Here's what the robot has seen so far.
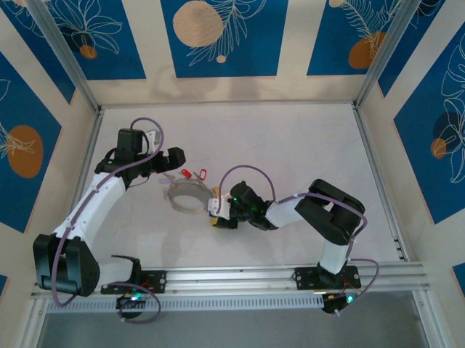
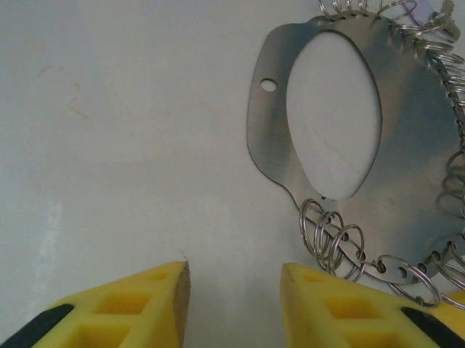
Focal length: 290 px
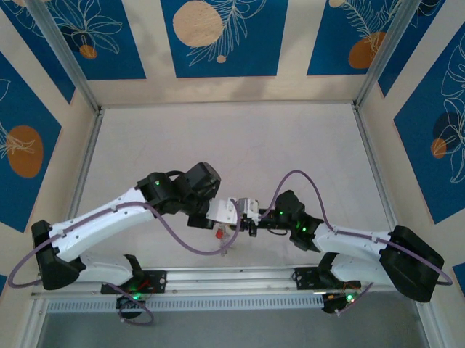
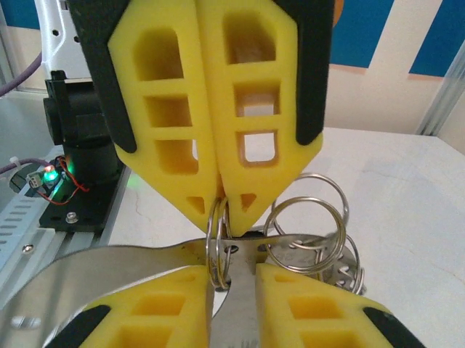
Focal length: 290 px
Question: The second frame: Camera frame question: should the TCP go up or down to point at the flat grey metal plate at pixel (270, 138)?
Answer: up

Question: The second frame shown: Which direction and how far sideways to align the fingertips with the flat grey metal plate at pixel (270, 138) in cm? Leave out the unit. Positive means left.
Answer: -1.7

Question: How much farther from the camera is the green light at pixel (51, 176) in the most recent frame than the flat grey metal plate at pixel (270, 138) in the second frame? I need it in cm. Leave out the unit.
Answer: 22.3

